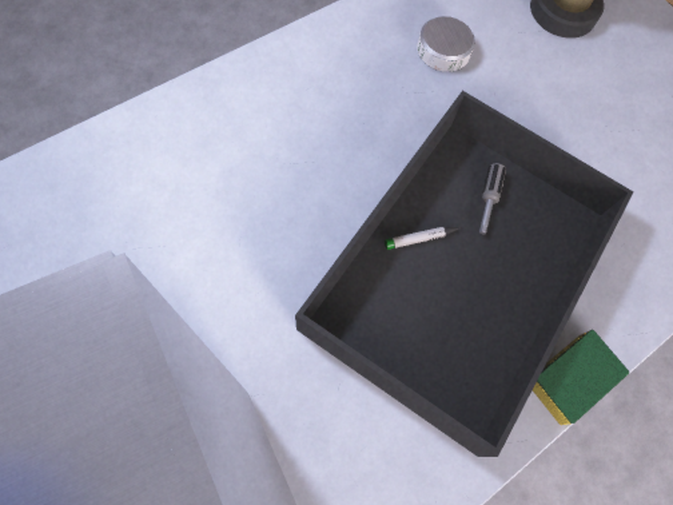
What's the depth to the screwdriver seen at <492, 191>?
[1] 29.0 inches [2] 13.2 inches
[1] 29.0 inches
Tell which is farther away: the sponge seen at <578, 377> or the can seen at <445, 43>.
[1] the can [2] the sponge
[1] the can
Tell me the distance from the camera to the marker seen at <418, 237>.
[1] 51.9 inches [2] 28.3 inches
[2] 28.3 inches
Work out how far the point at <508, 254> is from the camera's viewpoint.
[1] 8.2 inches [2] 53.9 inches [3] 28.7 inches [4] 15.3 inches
[3] 28.7 inches
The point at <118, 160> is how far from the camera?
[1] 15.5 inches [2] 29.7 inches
[2] 29.7 inches
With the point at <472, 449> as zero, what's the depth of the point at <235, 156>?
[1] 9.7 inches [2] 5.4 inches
[2] 5.4 inches
